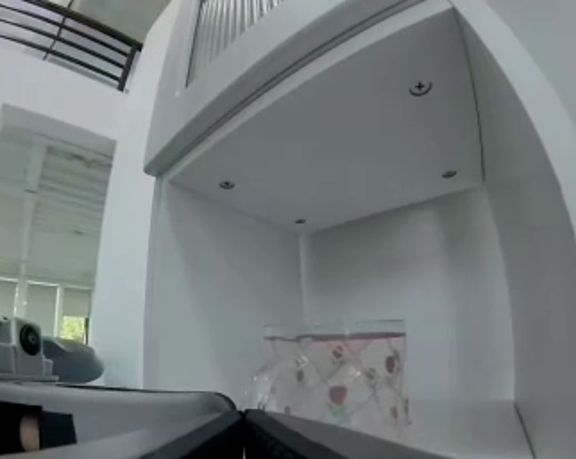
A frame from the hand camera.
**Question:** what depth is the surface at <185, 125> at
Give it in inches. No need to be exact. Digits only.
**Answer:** 9

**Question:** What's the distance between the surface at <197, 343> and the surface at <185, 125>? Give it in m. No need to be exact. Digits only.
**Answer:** 0.20

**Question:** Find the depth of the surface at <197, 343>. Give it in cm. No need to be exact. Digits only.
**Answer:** 23

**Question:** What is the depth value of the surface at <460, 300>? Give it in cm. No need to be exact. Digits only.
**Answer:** 28

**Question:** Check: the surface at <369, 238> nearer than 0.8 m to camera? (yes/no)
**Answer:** yes

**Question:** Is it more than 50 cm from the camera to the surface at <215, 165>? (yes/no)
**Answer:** no

